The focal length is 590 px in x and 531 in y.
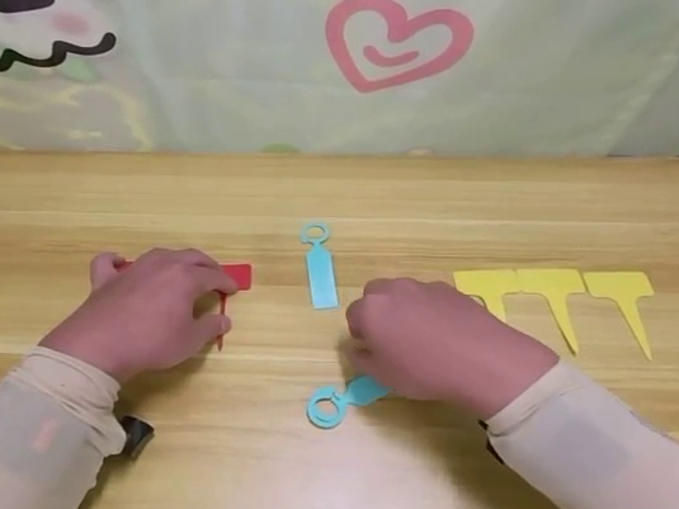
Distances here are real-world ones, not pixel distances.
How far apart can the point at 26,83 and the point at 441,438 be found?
51.6 centimetres

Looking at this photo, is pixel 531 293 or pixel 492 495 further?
pixel 531 293

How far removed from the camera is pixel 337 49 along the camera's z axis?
0.511m

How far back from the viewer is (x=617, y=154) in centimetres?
67.1

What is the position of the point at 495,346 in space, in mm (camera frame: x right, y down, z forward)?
(93, 61, 365)

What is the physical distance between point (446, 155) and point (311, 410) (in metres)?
0.347

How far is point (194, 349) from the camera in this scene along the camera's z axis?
0.464 meters

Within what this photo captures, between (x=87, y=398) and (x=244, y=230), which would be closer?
(x=87, y=398)

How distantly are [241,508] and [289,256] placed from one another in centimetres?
24.6

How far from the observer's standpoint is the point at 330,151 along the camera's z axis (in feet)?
2.154

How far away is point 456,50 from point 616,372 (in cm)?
33.0

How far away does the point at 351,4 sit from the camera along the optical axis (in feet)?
1.524

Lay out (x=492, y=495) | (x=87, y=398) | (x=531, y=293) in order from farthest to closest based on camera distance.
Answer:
1. (x=531, y=293)
2. (x=492, y=495)
3. (x=87, y=398)

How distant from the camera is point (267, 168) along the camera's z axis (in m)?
0.644

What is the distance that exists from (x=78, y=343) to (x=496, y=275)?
37.2 centimetres

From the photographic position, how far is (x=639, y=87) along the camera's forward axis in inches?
22.68

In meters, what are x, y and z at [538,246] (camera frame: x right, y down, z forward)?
(0.193, -0.009, 0.591)

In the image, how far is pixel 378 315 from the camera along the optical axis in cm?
41.1

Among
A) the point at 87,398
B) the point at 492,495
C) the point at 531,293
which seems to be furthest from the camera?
the point at 531,293

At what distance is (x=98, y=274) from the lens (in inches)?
19.02

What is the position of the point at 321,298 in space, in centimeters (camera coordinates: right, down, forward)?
(-1.7, 4.5, 54.6)

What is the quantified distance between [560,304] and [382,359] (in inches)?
8.79
